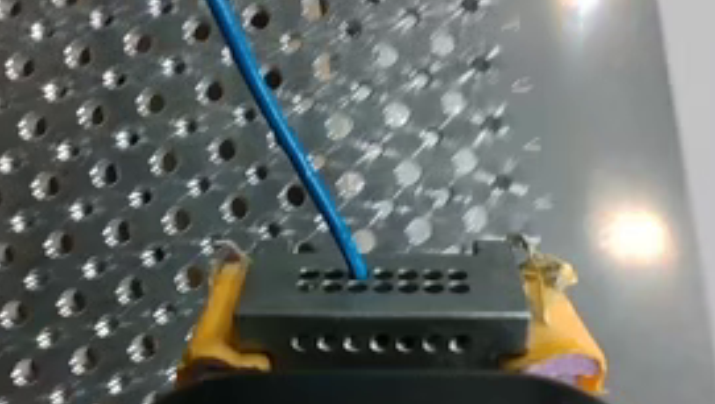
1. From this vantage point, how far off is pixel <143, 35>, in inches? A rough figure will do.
about 11 inches
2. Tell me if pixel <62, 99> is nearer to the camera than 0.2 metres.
no
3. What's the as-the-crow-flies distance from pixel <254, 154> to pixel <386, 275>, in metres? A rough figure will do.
about 0.17 metres
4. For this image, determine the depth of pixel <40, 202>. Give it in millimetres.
about 281 millimetres
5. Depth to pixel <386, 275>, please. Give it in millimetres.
about 118 millimetres
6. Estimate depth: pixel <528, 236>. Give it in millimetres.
about 283 millimetres
